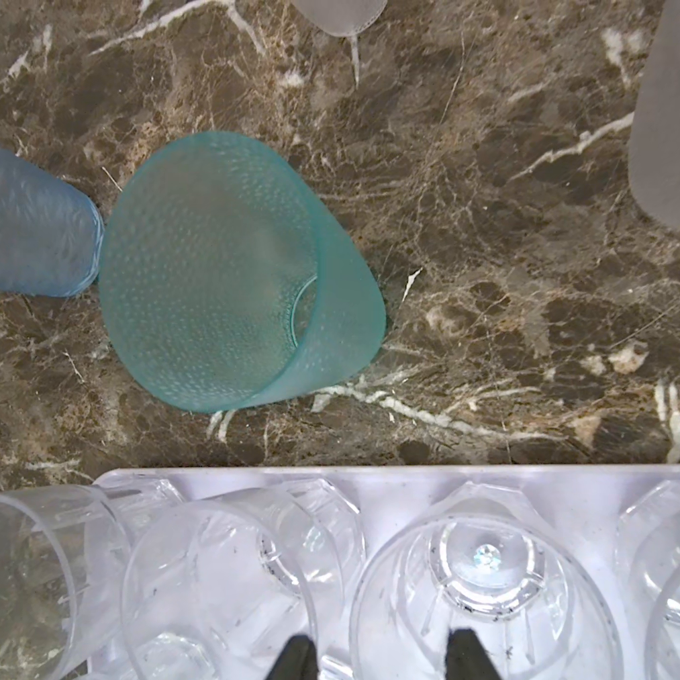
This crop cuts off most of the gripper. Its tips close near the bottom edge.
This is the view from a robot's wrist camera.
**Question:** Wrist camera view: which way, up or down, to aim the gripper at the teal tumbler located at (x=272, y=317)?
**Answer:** up

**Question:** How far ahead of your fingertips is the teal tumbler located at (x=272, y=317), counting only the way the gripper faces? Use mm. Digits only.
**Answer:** 167

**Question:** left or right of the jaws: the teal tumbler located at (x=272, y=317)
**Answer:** left

